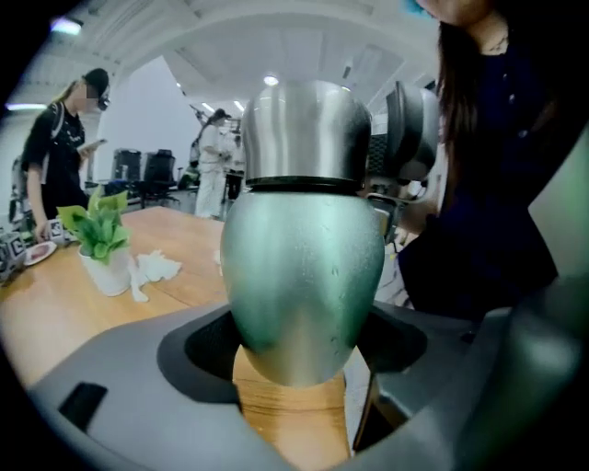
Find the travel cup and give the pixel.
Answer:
(304,277)

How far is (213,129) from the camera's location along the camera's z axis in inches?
48.05

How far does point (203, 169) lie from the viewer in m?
1.49

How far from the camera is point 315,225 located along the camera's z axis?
44 mm
